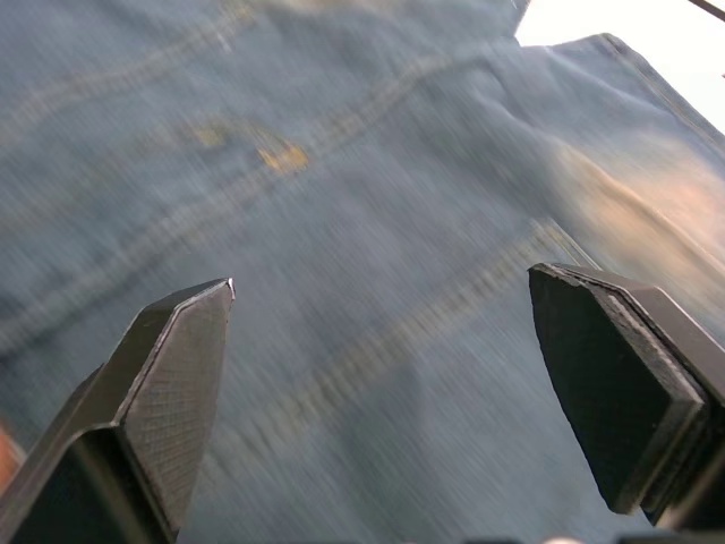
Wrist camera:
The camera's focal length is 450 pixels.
How far away from the viewer does the spot at 364,66 sit?

24.1 cm

How far does the spot at 220,288 lie from the point of view of this shot?

9.9 cm

Which one is more in the foreground, the spot at 375,252 or the spot at 480,469?

The spot at 480,469

Quick check: how far is the spot at 364,66 from the spot at 404,428?

19.0 cm

The spot at 446,338 and the spot at 404,428: which is further from the camera?

The spot at 446,338

Estimate depth: the spot at 141,510.

6.3 cm

Please give distance of the spot at 480,469 from the spot at 446,338.

4.4 cm

Give me the direct distance from the spot at 220,288 to the spot at 141,510.

4.7 cm

